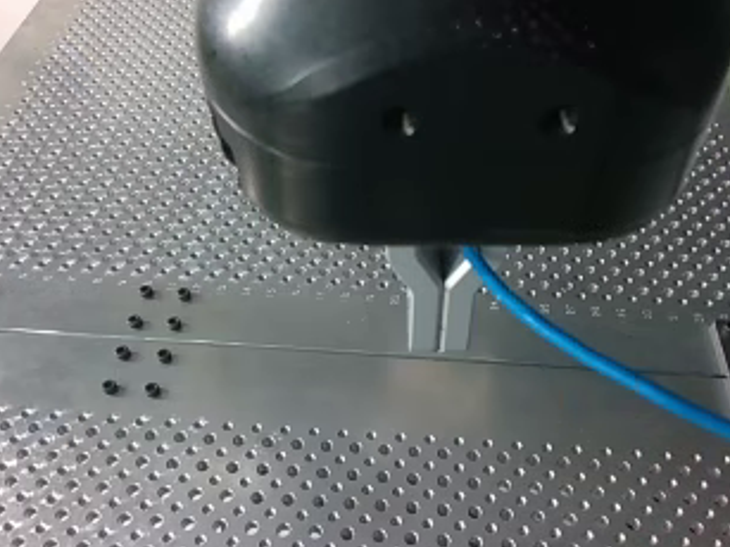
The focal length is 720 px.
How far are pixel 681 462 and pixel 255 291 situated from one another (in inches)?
13.29

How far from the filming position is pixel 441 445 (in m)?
0.487

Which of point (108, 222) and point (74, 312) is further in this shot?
point (108, 222)

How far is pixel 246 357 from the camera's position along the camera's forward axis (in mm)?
538

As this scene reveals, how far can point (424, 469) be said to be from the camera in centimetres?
47.5

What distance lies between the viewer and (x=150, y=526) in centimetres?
45.1

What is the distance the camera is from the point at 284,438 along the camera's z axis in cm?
49.1

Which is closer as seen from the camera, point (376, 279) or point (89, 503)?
point (89, 503)

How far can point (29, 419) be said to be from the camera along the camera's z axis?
0.503 meters

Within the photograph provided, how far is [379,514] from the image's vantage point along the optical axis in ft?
1.490

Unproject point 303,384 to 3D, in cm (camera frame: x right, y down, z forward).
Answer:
(-4.5, 8.0, 52.2)

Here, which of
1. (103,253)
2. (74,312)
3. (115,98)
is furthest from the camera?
(115,98)

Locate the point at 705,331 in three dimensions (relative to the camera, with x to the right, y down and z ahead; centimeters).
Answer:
(26.4, 4.5, 55.4)

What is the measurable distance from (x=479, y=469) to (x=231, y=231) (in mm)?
296

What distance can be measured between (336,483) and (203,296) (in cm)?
19.6

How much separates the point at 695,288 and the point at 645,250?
2.05 inches

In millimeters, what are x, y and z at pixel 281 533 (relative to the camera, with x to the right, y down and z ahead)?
(-52, 164, 451)

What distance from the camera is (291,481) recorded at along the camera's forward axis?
0.470m

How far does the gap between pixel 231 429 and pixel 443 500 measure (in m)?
0.152

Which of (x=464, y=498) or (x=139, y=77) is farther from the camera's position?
(x=139, y=77)

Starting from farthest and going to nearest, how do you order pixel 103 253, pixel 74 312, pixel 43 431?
pixel 103 253
pixel 74 312
pixel 43 431

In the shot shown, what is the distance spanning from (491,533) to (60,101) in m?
0.600

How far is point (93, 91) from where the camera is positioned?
2.513 ft
